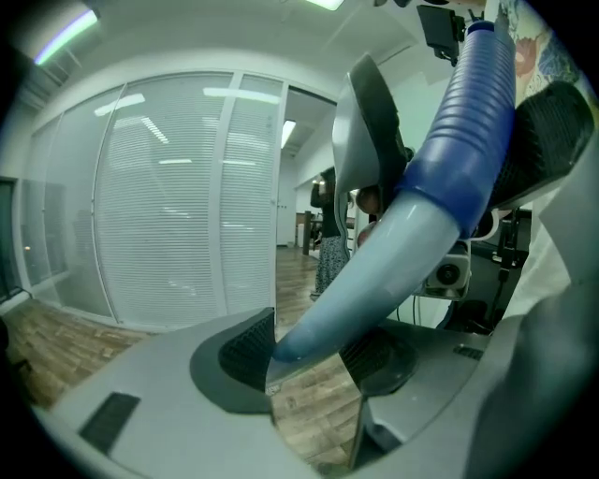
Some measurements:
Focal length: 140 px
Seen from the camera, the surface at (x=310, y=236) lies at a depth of 4.58 m.
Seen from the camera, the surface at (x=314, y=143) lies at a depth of 3.58 m.
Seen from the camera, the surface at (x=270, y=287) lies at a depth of 1.28 m.
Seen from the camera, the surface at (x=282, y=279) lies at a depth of 2.55 m.
